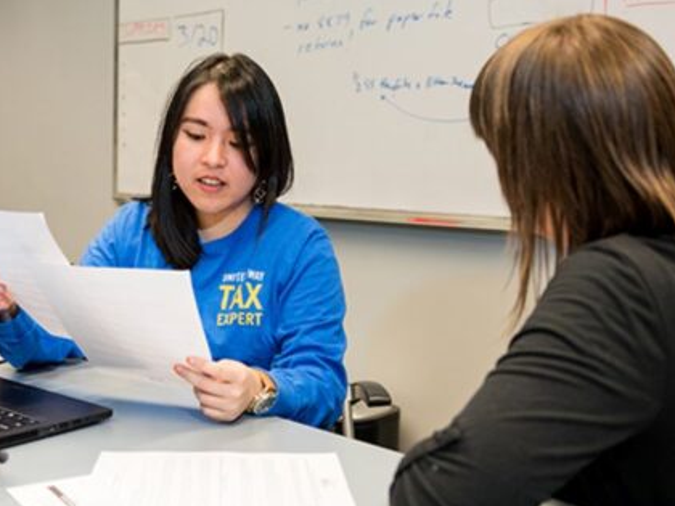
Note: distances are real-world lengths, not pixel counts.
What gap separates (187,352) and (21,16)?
8.65ft

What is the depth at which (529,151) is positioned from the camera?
811 millimetres

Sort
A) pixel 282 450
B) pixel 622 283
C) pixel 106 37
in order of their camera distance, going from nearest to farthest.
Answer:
1. pixel 622 283
2. pixel 282 450
3. pixel 106 37

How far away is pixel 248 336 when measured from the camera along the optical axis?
1.50 m

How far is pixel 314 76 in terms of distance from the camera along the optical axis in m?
2.36

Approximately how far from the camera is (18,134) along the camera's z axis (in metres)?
3.42

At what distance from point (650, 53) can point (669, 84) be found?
3cm

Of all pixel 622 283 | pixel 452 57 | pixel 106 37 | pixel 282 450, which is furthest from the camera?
pixel 106 37

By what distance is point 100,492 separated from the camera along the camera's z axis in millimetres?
955

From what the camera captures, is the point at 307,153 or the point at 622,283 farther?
the point at 307,153

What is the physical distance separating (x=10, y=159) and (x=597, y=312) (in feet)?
10.4

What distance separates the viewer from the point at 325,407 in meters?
1.38

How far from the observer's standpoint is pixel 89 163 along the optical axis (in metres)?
3.11

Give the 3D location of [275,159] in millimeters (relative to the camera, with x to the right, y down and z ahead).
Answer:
(-109, -164, 1527)

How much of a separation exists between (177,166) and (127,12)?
1.56m

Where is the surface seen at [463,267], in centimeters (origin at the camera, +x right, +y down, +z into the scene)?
(31, 4, 215)

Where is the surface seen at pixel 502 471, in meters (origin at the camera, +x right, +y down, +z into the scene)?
(0.14, 0.18, 0.74)

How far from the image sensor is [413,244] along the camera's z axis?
2.25 meters

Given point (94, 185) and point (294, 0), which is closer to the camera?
point (294, 0)

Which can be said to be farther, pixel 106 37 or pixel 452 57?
pixel 106 37

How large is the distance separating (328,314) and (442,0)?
981 mm

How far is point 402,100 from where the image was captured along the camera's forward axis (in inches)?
85.8

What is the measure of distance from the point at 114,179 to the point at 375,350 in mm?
1192
